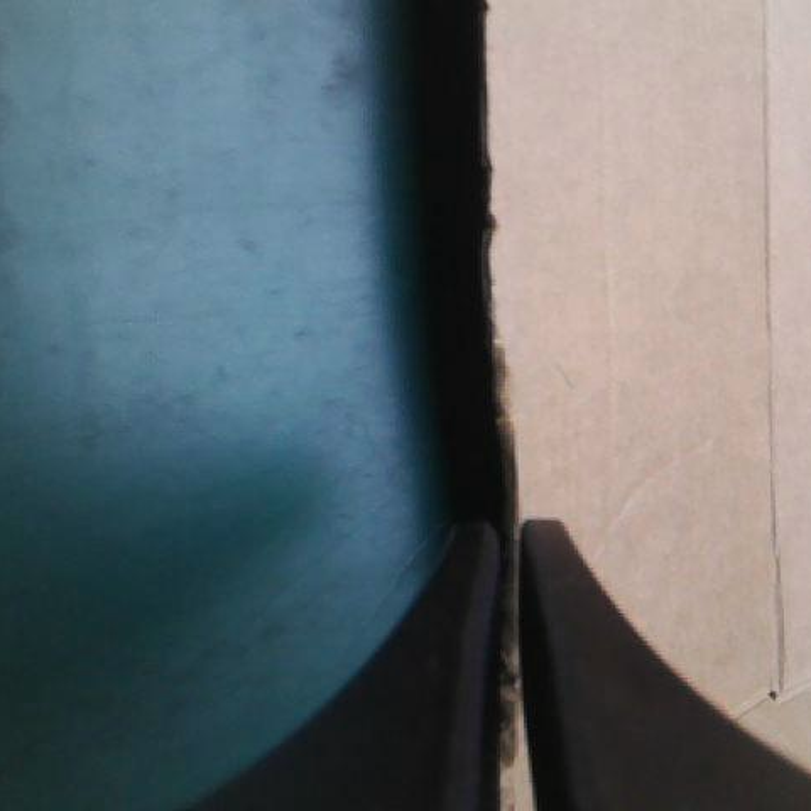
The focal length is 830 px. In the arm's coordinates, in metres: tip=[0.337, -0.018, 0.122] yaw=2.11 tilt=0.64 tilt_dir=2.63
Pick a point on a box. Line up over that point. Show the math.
Box: at (732, 340)
Spot straight below the gripper: (363, 512)
Error right in the image ≈ 0.106 m
Error up in the image ≈ 0.030 m
Image right, in the arm's axes = (cos(yaw), sin(yaw)) = (cos(2.11), sin(2.11)) = (-0.513, 0.858)
Image up, in the arm's axes = (-sin(yaw), cos(yaw)) = (-0.858, -0.513)
Move = error right · image right + error up · image up = 0.106 · (-0.513, 0.858) + 0.030 · (-0.858, -0.513) = (-0.080, 0.076) m
New position = tip + move = (0.337, -0.018) + (-0.080, 0.076) = (0.257, 0.058) m
Length of the move = √((-0.080)² + 0.076²) = 0.110 m
Lined up before moving (within 0.02 m)? 0.110 ≥ 0.02, so no
